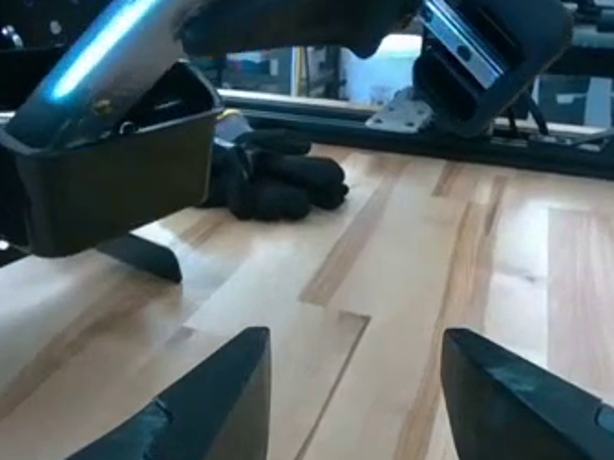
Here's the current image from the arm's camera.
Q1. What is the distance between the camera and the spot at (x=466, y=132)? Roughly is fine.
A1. 9 inches.

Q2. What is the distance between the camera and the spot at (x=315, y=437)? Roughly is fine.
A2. 9 inches.

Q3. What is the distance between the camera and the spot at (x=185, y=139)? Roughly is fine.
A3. 9 inches.

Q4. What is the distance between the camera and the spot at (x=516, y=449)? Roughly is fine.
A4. 3 inches.

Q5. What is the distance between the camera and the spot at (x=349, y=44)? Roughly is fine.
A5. 9 inches.

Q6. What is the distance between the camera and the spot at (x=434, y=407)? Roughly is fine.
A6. 10 inches.

